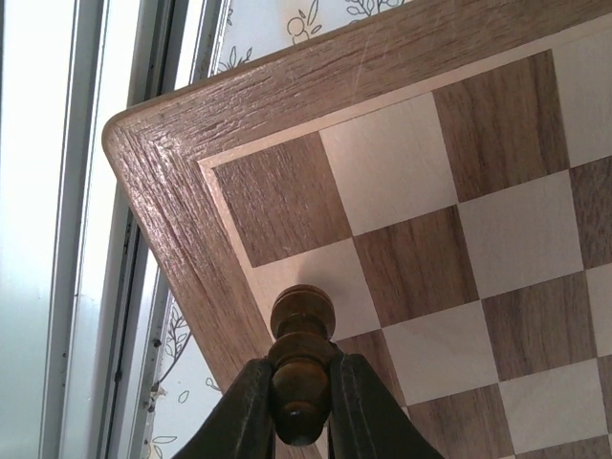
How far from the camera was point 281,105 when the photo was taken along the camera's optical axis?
0.345 feet

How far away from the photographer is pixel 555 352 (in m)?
0.125

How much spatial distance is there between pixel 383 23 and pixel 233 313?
8.9 centimetres

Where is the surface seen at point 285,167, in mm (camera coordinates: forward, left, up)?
(110, 6, 16)

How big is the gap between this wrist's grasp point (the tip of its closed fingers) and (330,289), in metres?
0.032

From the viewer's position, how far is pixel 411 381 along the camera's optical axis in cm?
13.0

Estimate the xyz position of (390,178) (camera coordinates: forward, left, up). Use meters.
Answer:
(0.110, -0.023, 0.014)

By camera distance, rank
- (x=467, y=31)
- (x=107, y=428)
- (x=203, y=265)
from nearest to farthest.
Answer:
(x=467, y=31), (x=203, y=265), (x=107, y=428)

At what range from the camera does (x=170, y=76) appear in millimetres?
129

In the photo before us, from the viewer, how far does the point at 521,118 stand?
0.344 ft

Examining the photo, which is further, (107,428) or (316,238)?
(107,428)

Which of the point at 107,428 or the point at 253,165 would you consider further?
the point at 107,428

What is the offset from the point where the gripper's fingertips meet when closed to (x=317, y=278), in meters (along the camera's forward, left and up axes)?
(0.025, -0.003, 0.020)

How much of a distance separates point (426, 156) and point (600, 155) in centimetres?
4.5

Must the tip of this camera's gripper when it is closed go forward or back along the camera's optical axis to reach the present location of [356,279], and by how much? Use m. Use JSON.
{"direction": "forward", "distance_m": 0.025}

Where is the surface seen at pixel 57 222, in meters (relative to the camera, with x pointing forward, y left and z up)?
(0.138, 0.085, 0.002)

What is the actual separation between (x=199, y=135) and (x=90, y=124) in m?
0.048

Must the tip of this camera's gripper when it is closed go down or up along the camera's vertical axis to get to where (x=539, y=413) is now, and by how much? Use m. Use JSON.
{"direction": "down", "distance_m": 0.025}

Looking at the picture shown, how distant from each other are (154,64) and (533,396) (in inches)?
6.27

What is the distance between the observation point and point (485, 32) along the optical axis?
0.099 meters

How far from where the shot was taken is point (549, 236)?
11.4cm

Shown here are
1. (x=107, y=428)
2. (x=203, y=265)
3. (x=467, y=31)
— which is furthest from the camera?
(x=107, y=428)

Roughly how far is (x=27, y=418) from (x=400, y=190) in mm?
171

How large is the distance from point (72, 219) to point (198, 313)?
5.7cm

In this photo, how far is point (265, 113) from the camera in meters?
0.106

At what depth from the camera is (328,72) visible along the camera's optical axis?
0.336ft
